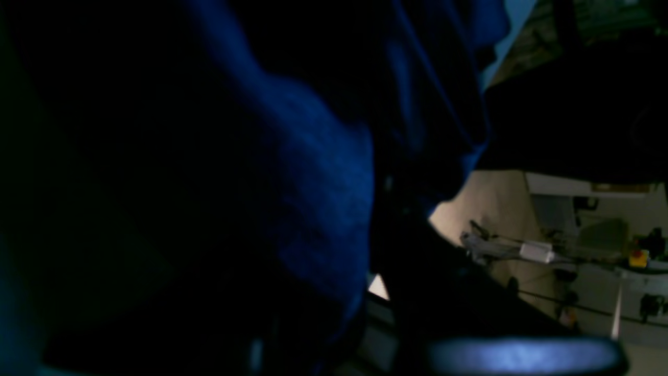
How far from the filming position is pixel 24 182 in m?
0.065

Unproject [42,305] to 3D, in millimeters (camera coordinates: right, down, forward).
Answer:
(-74, 29, 69)

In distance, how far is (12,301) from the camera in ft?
0.211

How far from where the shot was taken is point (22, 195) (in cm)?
6.5

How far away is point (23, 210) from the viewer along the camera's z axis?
0.065m

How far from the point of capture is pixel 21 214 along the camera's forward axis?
6.5 cm

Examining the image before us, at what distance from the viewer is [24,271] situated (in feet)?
0.216

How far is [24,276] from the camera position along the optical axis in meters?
0.066

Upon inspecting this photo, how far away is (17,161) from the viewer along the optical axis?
64 mm

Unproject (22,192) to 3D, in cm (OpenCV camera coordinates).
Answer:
(-7.4, 0.0, 6.5)

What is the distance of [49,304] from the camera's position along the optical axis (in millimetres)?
70
